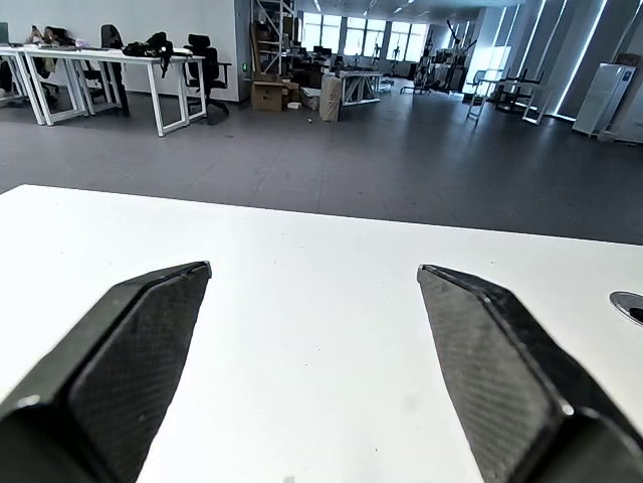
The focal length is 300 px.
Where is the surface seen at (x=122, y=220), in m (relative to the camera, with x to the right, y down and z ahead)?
(-0.219, -0.041, 0.333)

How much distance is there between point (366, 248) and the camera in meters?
0.33

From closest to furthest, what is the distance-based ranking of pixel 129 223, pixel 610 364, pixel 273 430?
1. pixel 273 430
2. pixel 610 364
3. pixel 129 223

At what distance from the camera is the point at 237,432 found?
16.3 centimetres

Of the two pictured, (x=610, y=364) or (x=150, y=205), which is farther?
(x=150, y=205)

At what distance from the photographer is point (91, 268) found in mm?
265

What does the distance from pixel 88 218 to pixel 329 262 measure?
0.873 ft

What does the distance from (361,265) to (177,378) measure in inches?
9.38

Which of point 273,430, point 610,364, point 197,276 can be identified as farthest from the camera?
point 610,364

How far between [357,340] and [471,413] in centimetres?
15.6

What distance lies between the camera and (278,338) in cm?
21.6

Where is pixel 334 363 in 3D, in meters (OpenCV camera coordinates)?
(0.008, 0.070, 0.203)

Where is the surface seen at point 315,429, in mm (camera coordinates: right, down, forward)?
(-4, 94, 167)

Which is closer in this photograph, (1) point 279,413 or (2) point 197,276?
(2) point 197,276

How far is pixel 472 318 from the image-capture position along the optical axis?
6.8cm

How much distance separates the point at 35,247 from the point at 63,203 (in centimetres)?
9.1

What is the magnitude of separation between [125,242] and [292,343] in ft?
0.69

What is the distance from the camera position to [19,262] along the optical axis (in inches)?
10.37

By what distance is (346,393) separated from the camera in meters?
0.19

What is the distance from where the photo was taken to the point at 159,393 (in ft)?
0.23

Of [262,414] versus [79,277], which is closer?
[262,414]

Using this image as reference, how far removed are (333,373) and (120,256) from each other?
0.23m

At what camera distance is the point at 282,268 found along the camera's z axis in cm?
28.7
